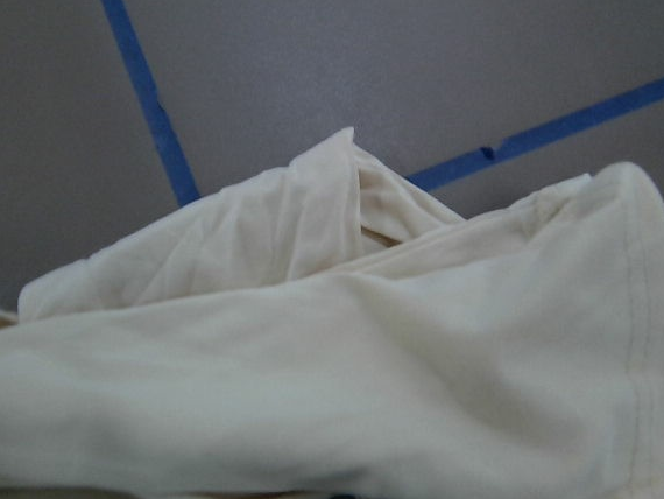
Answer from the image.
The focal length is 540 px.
Of pixel (120,370) and pixel (172,136), the one farther from the camera is pixel (172,136).
Depth comparison of pixel (207,113) and pixel (125,487): the farther is pixel (207,113).
The camera depth at pixel (651,44) is 26.8 cm.
From the viewpoint of this photo, pixel (138,464) is 15.2 cm away.
Pixel (245,300) sits 18.0 cm from the camera.
The direct distance between pixel (125,487) and pixel (245,300) works out to 6.5 cm.
